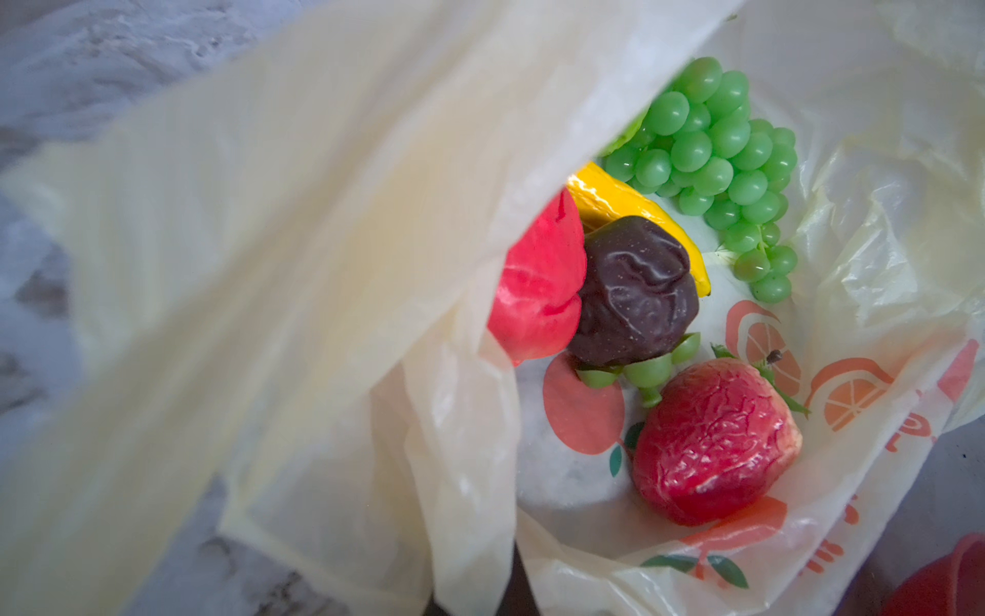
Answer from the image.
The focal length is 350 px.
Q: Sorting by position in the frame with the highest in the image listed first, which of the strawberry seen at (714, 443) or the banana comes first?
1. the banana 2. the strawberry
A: 1. the banana
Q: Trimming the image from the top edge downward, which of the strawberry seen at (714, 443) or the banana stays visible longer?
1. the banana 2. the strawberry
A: 2. the strawberry
